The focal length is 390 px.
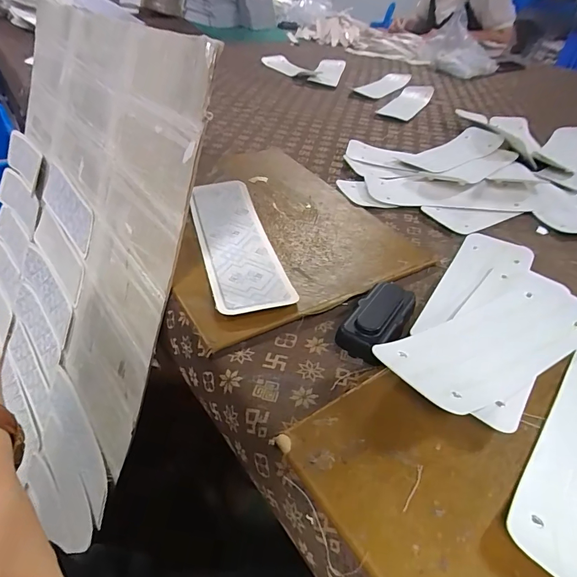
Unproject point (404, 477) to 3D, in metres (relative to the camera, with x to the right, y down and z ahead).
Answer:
(0.083, 0.135, 0.280)

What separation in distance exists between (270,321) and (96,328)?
33.7 cm

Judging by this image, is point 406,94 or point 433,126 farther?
point 406,94

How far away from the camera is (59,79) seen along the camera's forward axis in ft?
2.39

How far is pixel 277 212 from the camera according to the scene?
0.56 meters

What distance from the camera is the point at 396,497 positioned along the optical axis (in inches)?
10.56

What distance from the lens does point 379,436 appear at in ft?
1.00

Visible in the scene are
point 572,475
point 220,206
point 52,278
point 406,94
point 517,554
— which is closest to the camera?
point 517,554

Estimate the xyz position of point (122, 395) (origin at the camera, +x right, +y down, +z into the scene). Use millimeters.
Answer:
(-218, 141, 517)

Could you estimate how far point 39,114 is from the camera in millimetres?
818

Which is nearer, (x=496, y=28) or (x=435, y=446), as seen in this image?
(x=435, y=446)

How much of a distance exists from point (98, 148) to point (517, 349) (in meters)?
0.59

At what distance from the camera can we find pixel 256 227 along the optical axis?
20.58 inches

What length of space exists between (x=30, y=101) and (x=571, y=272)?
106.5 centimetres

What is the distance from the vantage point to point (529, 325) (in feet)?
1.34

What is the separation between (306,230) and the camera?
1.755 feet

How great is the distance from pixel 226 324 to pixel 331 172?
422 mm

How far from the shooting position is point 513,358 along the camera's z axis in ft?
1.20

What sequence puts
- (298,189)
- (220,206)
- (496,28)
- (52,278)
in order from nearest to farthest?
(220,206)
(298,189)
(52,278)
(496,28)

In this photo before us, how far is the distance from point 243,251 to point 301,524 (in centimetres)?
29.7

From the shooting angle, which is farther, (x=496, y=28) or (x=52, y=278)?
(x=496, y=28)

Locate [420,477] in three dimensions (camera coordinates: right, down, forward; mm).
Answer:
(94, 135, 281)

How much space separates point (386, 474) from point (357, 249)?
29.6cm
